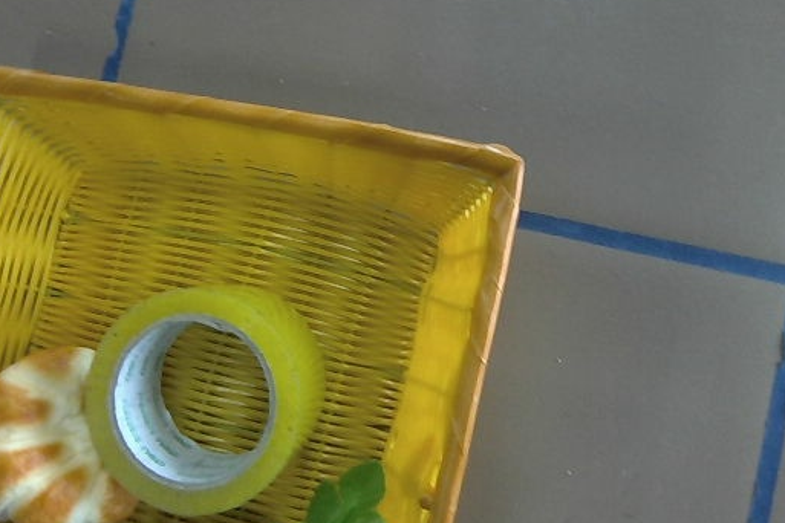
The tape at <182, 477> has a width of 11cm.
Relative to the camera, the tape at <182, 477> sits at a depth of 34cm.
